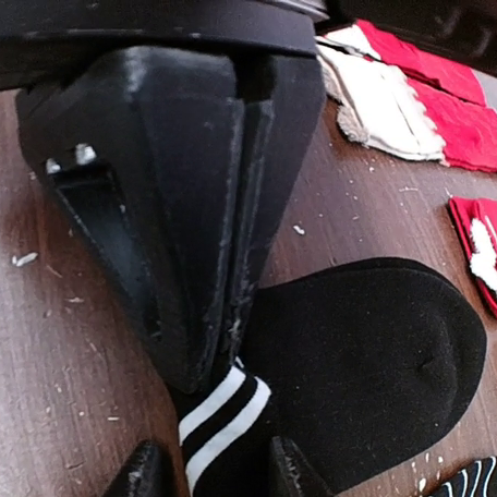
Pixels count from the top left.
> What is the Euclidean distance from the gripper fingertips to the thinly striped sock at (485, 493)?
It's 14.3 centimeters.
